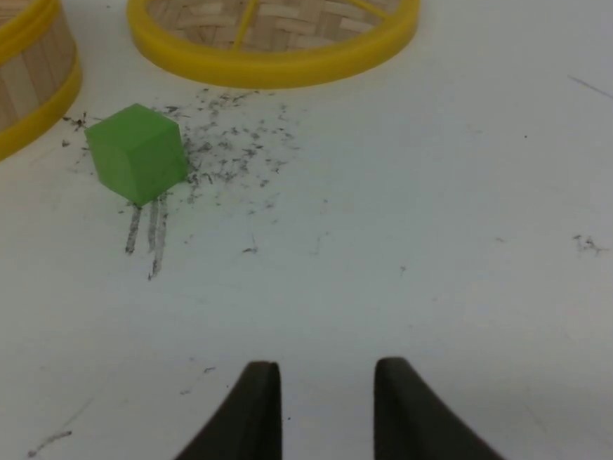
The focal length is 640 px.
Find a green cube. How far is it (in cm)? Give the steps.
Pixel: (135, 144)
Endpoints: (118, 112), (160, 195)
Size in the image = sqrt((160 - 118)^2 + (195 - 112)^2) = 93 px
Real size: about 4.9 cm
Depth = focal length * real size / size in the image = 640 * 4.9 / 93 = 33.7 cm
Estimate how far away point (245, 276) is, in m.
0.295
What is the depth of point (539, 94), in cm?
39.9
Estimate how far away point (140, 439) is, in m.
0.237
